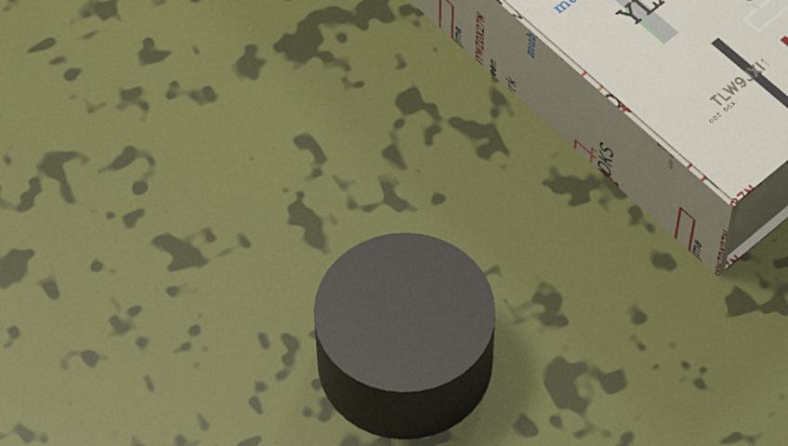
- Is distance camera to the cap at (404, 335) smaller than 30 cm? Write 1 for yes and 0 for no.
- 0
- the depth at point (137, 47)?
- ~59.8 cm
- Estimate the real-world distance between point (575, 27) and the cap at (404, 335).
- ~8.3 cm
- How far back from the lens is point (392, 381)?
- ~52.7 cm
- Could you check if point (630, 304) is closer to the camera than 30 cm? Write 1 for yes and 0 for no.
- 0
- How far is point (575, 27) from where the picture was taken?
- ~56.3 cm
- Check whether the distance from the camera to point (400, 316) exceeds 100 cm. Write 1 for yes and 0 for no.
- 0
